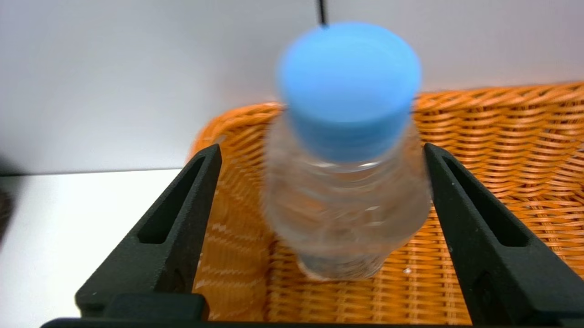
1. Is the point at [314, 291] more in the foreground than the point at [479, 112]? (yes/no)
No.
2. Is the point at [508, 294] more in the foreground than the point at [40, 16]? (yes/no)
Yes.
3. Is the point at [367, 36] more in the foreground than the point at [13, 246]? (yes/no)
Yes.
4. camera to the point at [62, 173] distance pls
Approximately 31.7 centimetres.
